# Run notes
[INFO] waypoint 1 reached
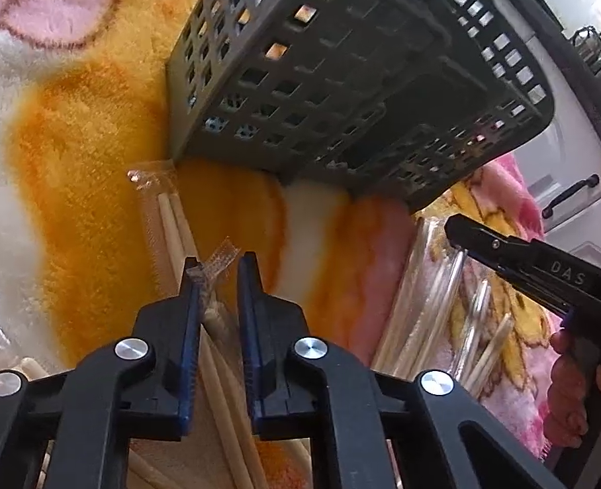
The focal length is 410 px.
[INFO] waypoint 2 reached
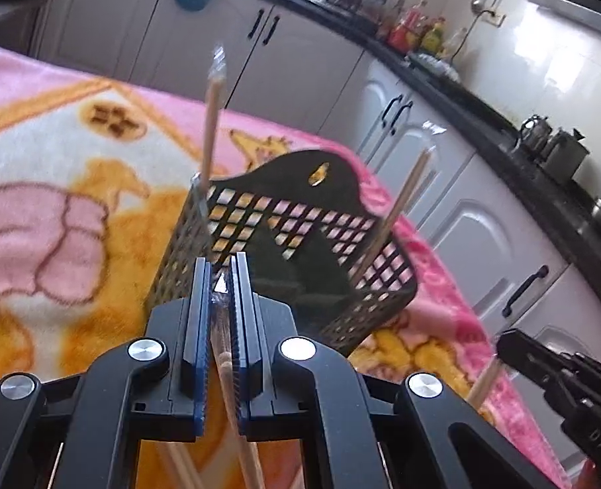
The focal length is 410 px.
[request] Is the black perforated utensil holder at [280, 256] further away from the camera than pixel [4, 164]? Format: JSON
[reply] {"answer": false}
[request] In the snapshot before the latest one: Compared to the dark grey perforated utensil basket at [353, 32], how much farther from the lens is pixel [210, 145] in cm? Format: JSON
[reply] {"answer_cm": 4.4}
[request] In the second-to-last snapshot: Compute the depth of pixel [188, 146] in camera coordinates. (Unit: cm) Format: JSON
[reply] {"answer_cm": 15.8}
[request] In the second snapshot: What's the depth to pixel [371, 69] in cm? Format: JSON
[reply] {"answer_cm": 145.2}
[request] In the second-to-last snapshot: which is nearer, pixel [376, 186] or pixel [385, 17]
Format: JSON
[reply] {"answer": "pixel [385, 17]"}
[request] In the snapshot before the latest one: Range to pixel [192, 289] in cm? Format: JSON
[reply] {"answer_cm": 10.7}
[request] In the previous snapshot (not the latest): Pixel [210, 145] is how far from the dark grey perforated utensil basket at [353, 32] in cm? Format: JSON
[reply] {"answer_cm": 7.6}
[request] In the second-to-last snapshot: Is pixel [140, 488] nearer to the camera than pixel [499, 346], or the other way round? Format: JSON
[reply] {"answer": "pixel [140, 488]"}
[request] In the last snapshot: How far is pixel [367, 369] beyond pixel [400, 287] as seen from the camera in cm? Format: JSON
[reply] {"answer_cm": 7.2}
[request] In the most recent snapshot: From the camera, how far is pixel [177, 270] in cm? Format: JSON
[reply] {"answer_cm": 25.7}
